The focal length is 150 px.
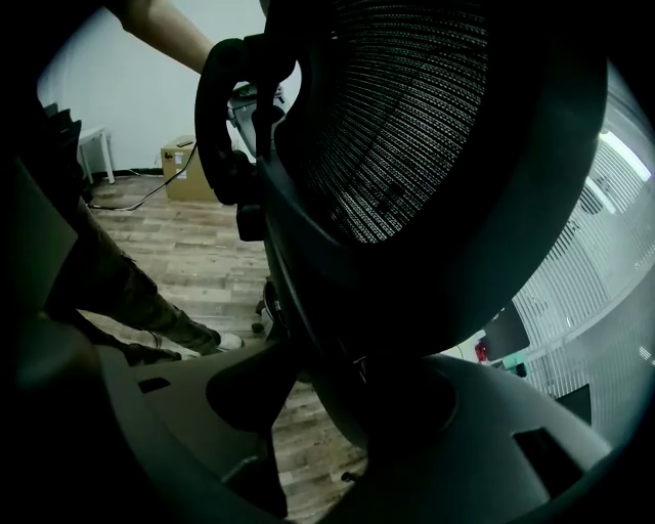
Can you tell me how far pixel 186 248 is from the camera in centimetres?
97.6

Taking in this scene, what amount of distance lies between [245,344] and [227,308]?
0.860 feet

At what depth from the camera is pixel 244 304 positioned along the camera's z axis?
0.962 meters

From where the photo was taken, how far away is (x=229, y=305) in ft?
2.996

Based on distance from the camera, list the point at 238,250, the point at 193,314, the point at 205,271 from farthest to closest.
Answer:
the point at 238,250 > the point at 205,271 > the point at 193,314

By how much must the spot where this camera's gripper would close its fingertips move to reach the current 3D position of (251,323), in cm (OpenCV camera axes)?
(-49.8, 34.9, 80.4)

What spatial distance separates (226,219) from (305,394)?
5.183ft

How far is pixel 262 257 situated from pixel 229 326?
1.988ft

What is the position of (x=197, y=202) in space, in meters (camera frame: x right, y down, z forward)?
(-1.362, -0.625, 1.258)

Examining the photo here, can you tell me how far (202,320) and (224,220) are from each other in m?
0.940

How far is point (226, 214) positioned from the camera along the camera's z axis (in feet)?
4.388

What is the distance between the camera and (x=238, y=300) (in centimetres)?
96.2

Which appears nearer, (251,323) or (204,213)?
(251,323)

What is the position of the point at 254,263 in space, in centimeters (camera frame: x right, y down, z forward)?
(-59.8, 0.9, 117.6)

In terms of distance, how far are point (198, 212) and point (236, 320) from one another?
1.144 m

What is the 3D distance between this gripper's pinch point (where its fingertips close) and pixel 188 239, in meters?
1.487

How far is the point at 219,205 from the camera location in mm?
1364

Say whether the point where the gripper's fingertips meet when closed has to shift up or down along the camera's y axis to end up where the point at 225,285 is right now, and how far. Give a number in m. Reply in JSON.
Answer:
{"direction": "down", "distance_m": 0.108}

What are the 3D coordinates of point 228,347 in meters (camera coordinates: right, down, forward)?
(-0.582, 0.496, 0.744)

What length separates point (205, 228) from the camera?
114.6 cm

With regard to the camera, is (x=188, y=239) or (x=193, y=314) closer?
(x=193, y=314)

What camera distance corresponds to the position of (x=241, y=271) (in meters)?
1.085

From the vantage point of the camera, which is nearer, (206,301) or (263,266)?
(206,301)

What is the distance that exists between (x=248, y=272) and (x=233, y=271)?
0.109m

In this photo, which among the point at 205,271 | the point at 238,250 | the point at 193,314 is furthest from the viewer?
the point at 238,250

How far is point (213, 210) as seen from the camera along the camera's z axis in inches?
50.99
